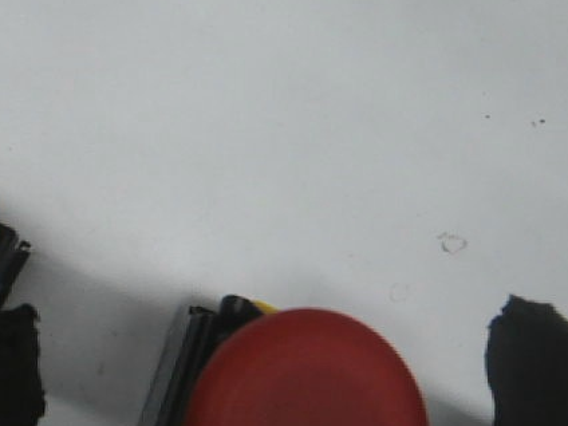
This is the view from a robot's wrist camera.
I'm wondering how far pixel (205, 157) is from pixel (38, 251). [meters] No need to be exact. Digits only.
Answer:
0.05
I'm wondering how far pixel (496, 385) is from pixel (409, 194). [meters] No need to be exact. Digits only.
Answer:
0.09
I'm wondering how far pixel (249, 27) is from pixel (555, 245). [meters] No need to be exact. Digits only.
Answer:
0.12
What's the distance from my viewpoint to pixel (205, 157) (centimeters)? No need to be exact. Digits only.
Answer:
18
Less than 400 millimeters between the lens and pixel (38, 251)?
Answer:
Yes
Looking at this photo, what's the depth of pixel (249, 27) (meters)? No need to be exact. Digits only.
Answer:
0.19
